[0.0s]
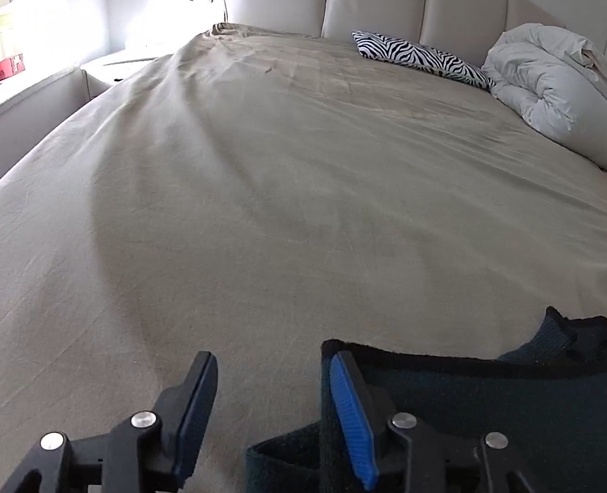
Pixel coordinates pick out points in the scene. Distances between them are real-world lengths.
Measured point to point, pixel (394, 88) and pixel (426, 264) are 66 cm apart.
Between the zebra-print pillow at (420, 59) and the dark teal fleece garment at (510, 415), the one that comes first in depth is the dark teal fleece garment.
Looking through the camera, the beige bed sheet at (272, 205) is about 26 cm away.
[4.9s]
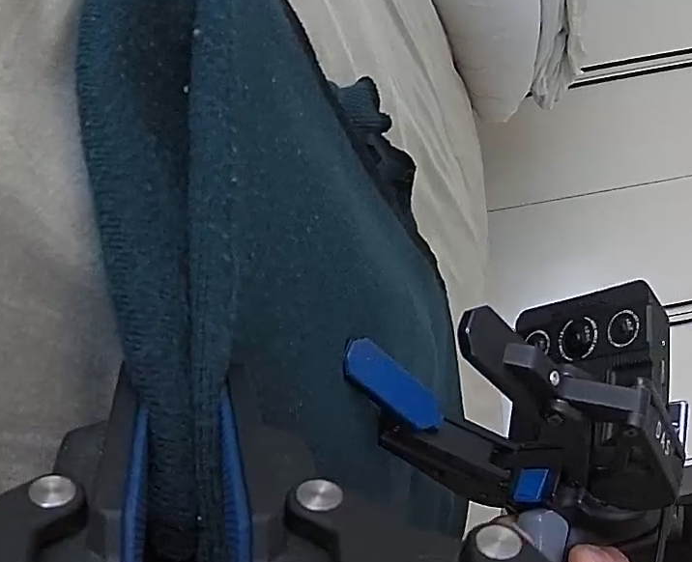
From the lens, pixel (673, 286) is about 192 cm away.
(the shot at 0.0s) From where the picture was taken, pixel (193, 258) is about 20 cm away.
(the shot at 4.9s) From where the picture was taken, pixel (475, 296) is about 93 cm away.
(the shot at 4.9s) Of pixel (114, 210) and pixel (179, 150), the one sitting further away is pixel (179, 150).
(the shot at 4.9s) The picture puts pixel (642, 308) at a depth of 34 cm.
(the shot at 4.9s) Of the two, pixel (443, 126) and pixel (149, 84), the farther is pixel (443, 126).
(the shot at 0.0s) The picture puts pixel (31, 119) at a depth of 84 cm.
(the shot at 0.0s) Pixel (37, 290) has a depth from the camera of 16 cm.
